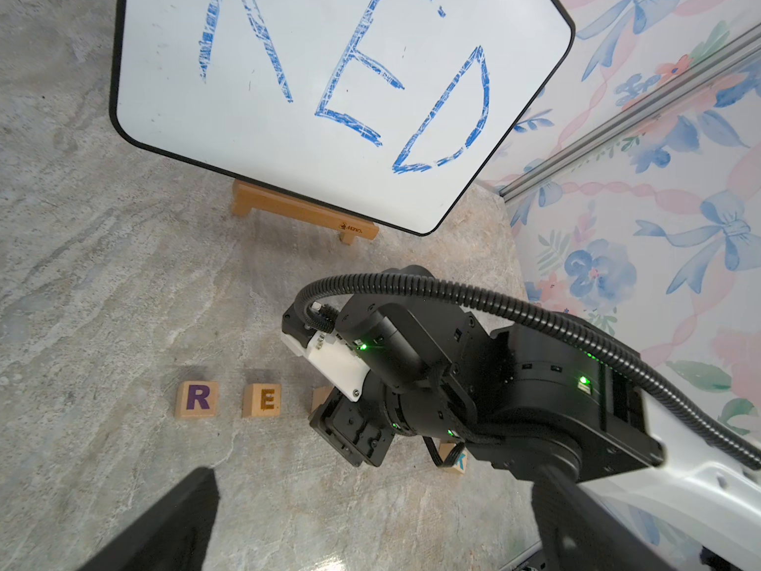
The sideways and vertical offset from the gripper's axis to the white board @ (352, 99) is 1 inch to the left and 4 inches up.
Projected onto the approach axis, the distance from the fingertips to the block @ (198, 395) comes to 7 inches.
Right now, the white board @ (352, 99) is 14 inches from the gripper tips.
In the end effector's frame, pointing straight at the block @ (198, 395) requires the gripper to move down.
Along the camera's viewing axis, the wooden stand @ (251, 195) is 14 inches out.
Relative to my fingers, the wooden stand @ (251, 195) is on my left.
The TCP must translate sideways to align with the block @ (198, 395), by 6 inches to the left.
